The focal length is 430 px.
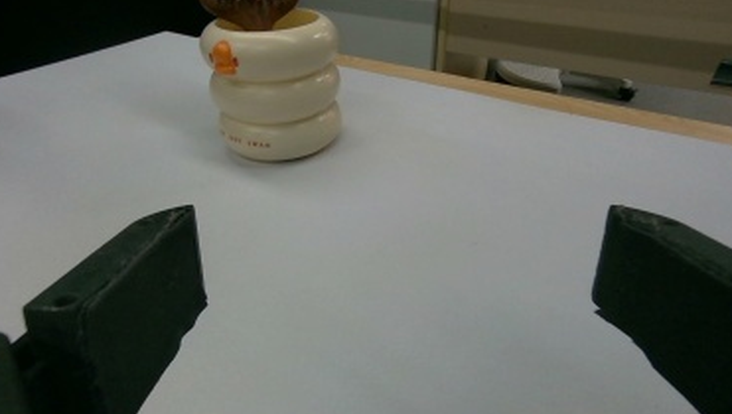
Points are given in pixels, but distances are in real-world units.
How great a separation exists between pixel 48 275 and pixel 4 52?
2.606ft

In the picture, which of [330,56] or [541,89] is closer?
[330,56]

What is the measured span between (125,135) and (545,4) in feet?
4.263

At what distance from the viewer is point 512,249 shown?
256 mm

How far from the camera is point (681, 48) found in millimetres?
1161

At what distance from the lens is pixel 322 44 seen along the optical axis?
30.3 centimetres

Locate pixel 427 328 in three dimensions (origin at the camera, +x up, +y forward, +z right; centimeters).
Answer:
(-5.9, 21.2, 3.0)

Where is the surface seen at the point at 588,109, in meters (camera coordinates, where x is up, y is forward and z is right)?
(0.105, 0.459, 0.239)

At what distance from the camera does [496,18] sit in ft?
4.537

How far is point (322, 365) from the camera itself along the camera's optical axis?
195 millimetres

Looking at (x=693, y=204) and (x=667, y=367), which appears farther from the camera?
(x=693, y=204)

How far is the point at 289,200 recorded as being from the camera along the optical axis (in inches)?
11.77

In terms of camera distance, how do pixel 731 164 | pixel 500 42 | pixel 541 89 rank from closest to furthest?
pixel 731 164 → pixel 500 42 → pixel 541 89

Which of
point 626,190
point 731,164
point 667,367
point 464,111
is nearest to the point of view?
point 667,367

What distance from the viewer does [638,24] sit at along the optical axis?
1183 millimetres

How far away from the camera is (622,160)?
33.5cm

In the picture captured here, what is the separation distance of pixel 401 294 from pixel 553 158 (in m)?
0.189

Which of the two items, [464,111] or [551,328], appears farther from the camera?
[464,111]

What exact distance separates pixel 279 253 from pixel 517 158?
0.203m

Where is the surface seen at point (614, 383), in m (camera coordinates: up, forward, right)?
(-0.076, 0.188, 0.107)

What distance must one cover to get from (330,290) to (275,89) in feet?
0.505

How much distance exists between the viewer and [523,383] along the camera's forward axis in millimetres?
188

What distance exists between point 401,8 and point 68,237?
146.5 centimetres
